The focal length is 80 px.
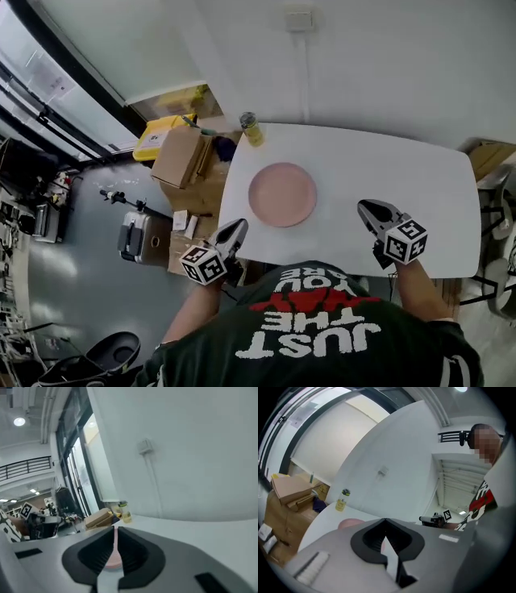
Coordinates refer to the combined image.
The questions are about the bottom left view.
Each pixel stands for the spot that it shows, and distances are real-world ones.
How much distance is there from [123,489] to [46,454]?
17.685 feet

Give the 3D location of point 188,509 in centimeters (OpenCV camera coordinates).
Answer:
(37.6, 12.5, 47.1)

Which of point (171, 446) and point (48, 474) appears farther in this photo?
point (48, 474)

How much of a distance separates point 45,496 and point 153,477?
612.7 centimetres

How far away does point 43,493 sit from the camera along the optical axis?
11.644 ft

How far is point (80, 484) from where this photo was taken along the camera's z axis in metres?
2.013

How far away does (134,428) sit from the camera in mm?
513

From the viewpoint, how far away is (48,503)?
12.106 ft

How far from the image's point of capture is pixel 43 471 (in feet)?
9.429

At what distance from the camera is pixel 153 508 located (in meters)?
0.620

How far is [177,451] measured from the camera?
0.418m

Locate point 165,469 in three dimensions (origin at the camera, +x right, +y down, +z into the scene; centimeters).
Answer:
(22.9, -12.3, 49.3)

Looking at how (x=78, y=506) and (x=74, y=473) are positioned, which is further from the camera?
(x=78, y=506)

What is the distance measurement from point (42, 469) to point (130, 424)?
509.0cm

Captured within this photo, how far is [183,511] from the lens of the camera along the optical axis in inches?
19.44

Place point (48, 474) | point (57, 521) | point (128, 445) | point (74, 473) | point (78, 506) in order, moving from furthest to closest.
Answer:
point (48, 474)
point (78, 506)
point (74, 473)
point (128, 445)
point (57, 521)

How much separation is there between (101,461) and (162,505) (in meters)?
1.154
